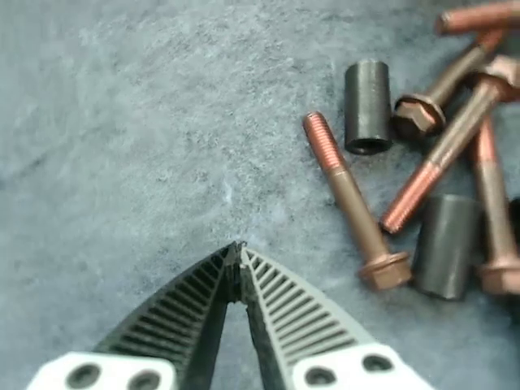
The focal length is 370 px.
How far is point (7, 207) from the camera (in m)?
0.170
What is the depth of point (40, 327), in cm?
15.2
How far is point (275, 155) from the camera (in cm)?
15.5
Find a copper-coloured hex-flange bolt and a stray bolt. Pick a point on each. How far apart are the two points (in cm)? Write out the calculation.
Copper-coloured hex-flange bolt: at (385, 270), depth ≈ 12.6 cm
Stray bolt: at (500, 272), depth ≈ 11.8 cm
Offset in the image plane ≈ 3.5 cm
Depth offset = 12.6 − 11.8 = 0.8 cm
Distance = √(offset in the image plane² + depth offset²) = √(3.5² + 0.8²) = 3.6 cm
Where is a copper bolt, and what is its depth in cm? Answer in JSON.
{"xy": [496, 15], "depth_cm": 14.0}
